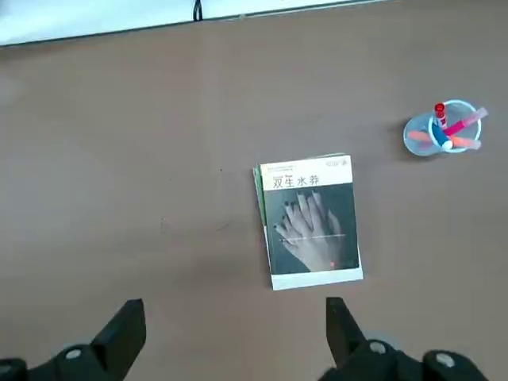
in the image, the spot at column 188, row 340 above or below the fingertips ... below
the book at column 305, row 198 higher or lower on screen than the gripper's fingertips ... higher
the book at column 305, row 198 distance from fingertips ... 43.0 cm
